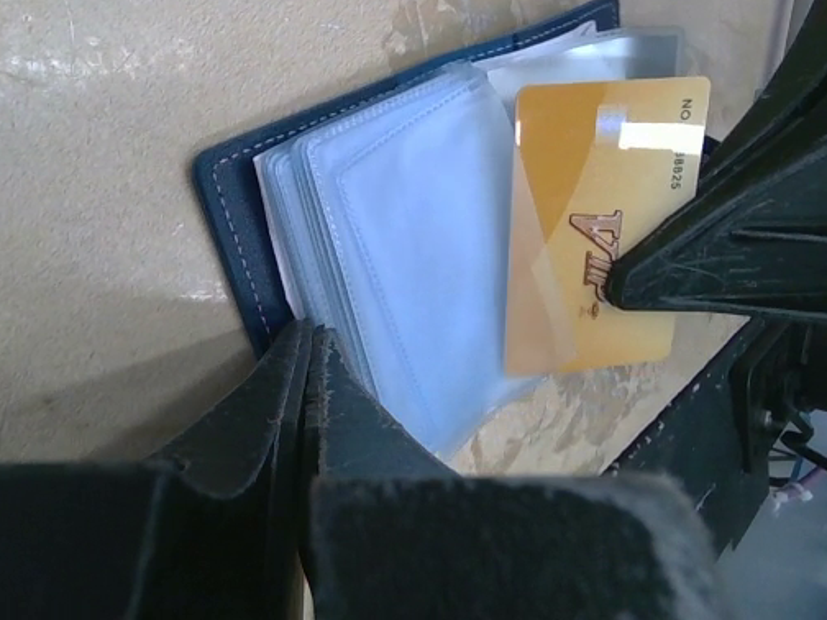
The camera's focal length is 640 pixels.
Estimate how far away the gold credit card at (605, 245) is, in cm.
18.5
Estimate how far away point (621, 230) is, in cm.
17.6
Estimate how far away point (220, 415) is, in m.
0.09
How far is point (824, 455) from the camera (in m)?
0.43
